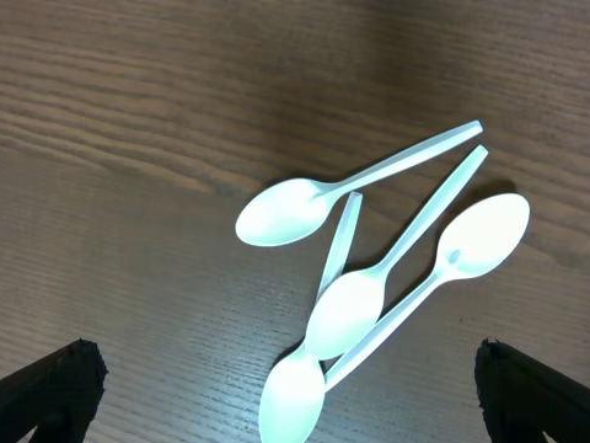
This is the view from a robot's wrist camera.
The z-distance from the camera to the point at (258,147) is 10 inches.
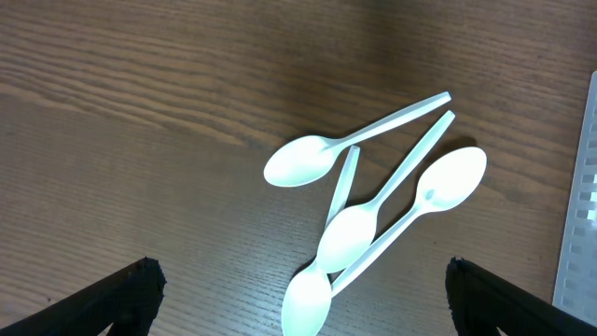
The z-distance from the camera to the point at (192,234) is 10 inches.
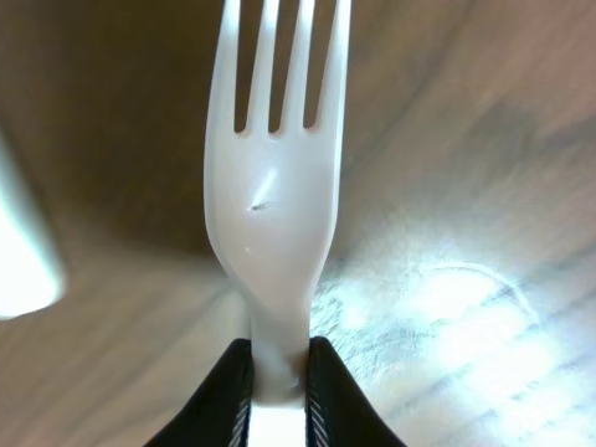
The z-distance from the camera to the point at (118,378) is 5 inches.
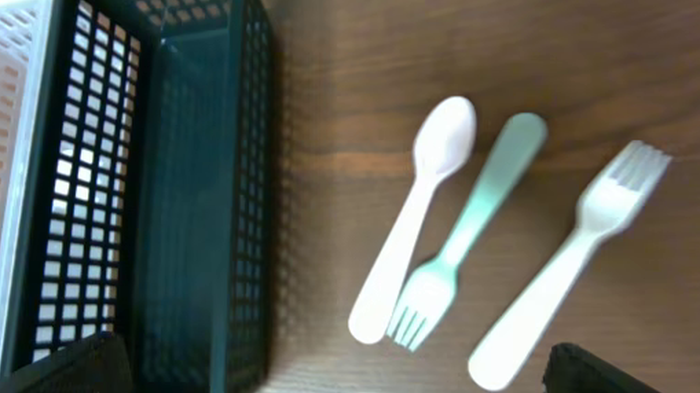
The z-distance from the camera to the point at (505,202) is 11 inches.
